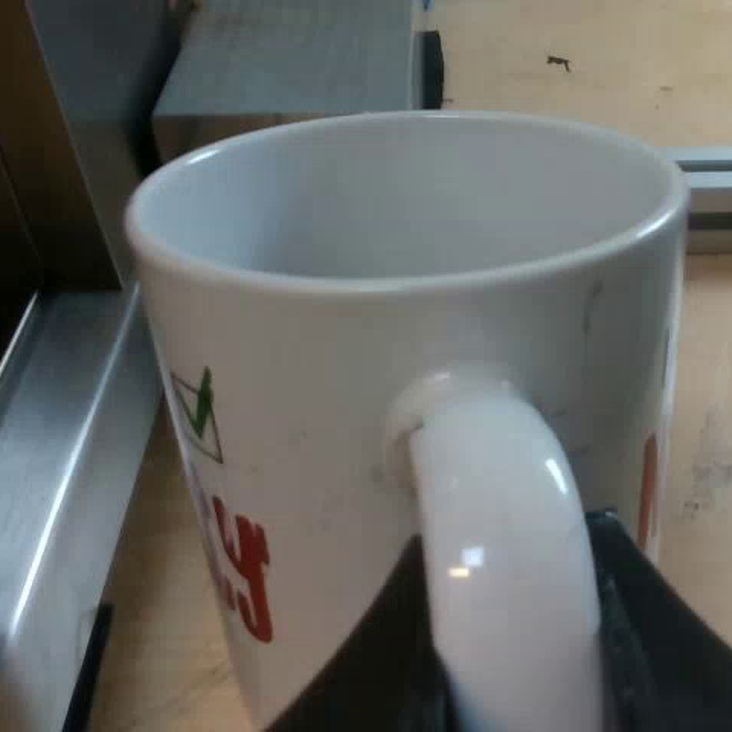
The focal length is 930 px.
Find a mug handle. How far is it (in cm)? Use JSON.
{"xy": [505, 534], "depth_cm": 8.7}
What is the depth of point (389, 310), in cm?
10.3
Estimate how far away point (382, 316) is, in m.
0.103
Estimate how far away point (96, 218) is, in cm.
25.0
